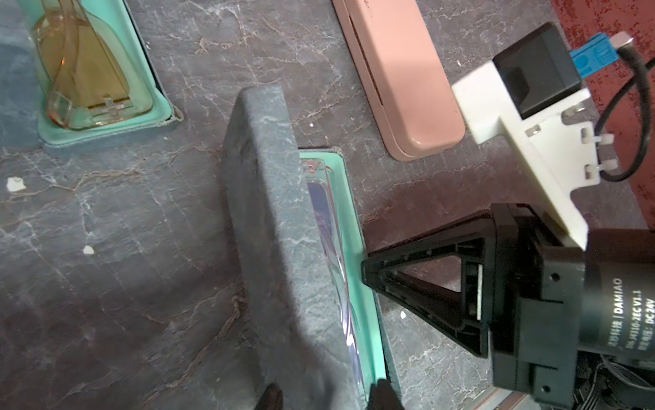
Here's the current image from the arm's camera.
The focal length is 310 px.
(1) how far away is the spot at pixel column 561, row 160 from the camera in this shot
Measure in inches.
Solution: ~5.7 in
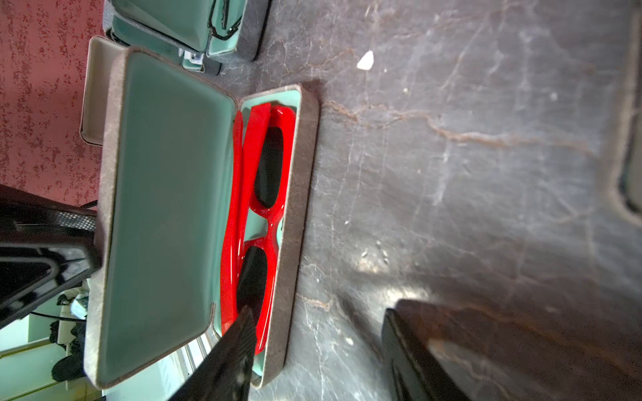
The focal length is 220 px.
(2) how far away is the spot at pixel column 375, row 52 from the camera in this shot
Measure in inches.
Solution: ~4.3 in
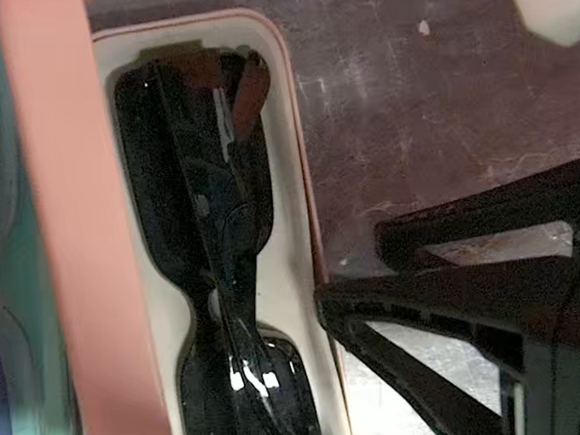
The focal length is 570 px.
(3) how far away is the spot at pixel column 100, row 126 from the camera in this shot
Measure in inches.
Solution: ~3.7 in
